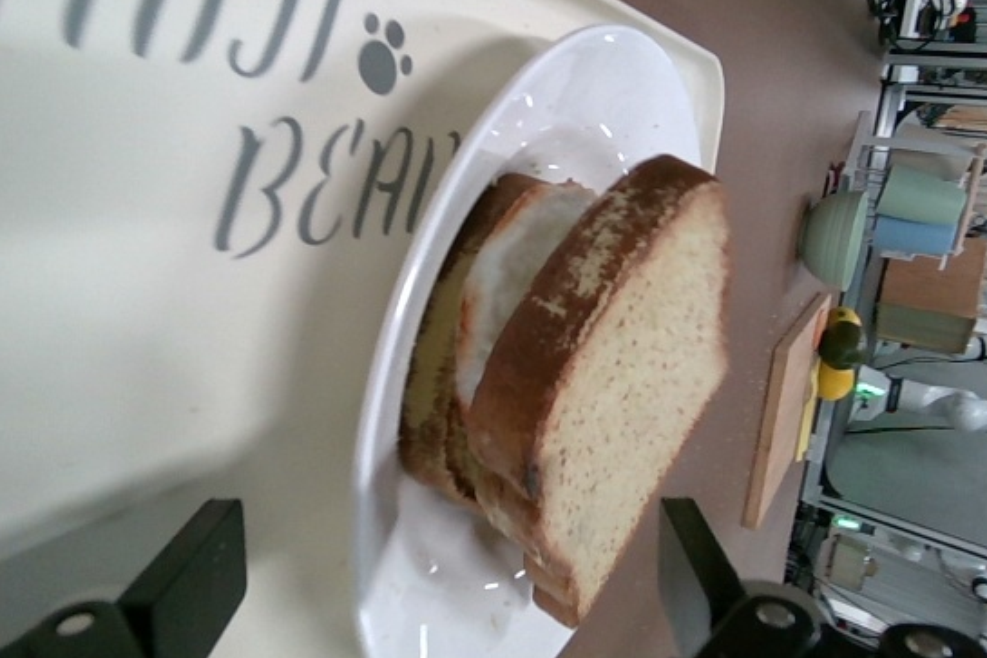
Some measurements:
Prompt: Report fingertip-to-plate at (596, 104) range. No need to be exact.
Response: 14 cm

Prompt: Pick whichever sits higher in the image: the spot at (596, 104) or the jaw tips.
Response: the spot at (596, 104)

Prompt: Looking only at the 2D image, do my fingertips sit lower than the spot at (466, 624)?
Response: no

